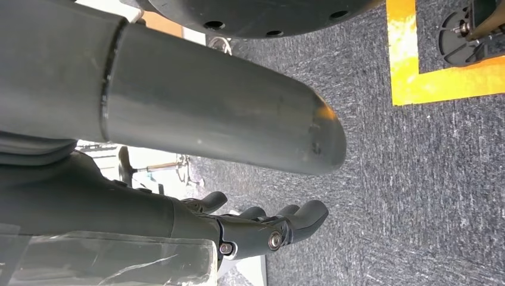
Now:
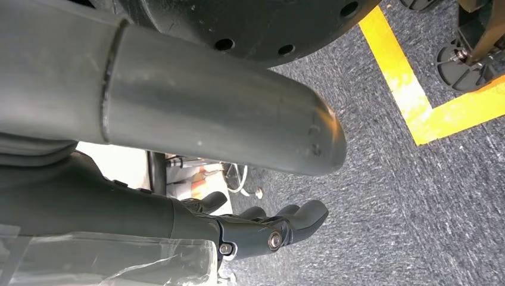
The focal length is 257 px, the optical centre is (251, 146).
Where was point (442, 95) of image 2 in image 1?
[432, 62]
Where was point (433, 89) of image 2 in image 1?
[427, 54]
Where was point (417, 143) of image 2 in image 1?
[393, 103]
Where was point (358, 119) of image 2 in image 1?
[348, 65]
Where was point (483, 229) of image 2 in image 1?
[417, 188]
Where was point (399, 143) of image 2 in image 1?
[378, 99]
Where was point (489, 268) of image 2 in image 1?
[408, 215]
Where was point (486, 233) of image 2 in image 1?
[417, 190]
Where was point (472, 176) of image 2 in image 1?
[427, 143]
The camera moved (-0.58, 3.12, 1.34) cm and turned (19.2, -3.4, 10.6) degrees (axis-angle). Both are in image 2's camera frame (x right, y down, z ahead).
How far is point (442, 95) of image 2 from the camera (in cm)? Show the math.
Match in image 1: (432, 62)
Lens distortion: small
Without the rotation = (432, 62) rotated by (-19.2, 3.4, -10.6) degrees = (431, 117)
Disparity in y = 117 - 95 = 22 px
Pixels from centre = 117 - 146 = -29 px
Depth = (focal length × move down - pixels from centre × move ahead) / disparity = (257 × 3.12 - (-29) × 1.34) / 22 = (801.84 - (-38.86)) / 22 = 840.7 / 22 = 38.2 cm
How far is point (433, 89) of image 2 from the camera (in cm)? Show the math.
Match in image 1: (427, 54)
Lens distortion: small
Without the rotation = (427, 54) rotated by (-19.2, 3.4, -10.6) degrees = (423, 111)
Disparity in y = 111 - 89 = 22 px
Pixels from centre = 111 - 146 = -35 px
Depth = (focal length × move down - pixels from centre × move ahead) / disparity = (257 × 3.12 - (-35) × 1.34) / 22 = (801.84 - (-46.9)) / 22 = 848.74 / 22 = 38.6 cm
